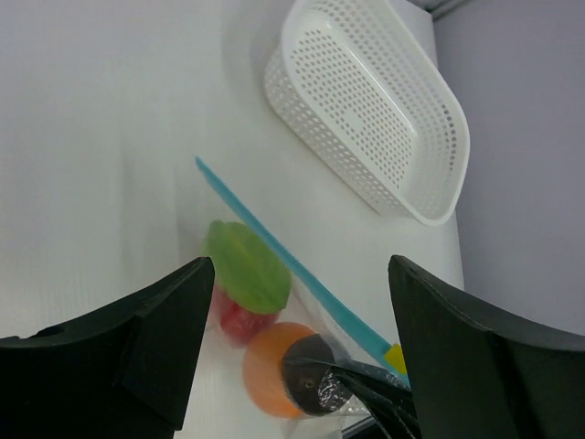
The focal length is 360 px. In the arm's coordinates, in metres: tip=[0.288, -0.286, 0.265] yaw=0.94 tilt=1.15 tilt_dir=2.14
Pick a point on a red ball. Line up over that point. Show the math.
Red ball: pixel (238, 320)
Spot straight below the gripper: (140, 268)
Offset right in the picture ~ 0.057 m
Offset up in the picture ~ -0.044 m
Picture right, in the arm's axes = (cos(yaw), sin(yaw)) = (cos(0.94), sin(0.94)) = (0.590, 0.808)
Picture up, in the arm's axes = (-sin(yaw), cos(yaw)) = (-0.808, 0.590)
Move = offset right * picture right + offset up * picture up = 0.057 * (0.590, 0.808) + (-0.044) * (-0.808, 0.590) = (0.069, 0.020) m
Goal = tip + move = (0.288, -0.286) + (0.069, 0.020) = (0.357, -0.266) m
Length of the move = sqrt(0.069**2 + 0.020**2) = 0.072 m
Lined up before moving (within 0.02 m)? 0.072 >= 0.02, so no
